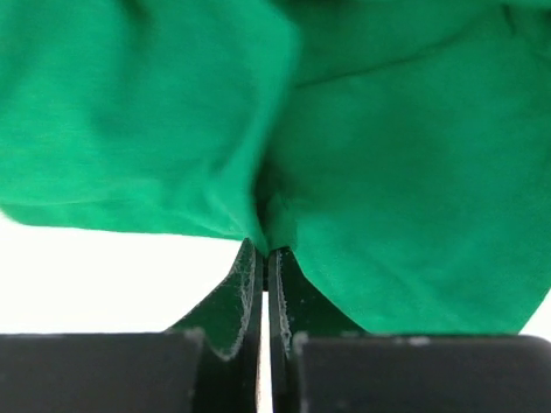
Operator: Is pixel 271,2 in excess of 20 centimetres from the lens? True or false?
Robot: False
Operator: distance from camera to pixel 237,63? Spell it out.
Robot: Fourteen centimetres
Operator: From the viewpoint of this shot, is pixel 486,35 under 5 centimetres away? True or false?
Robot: False
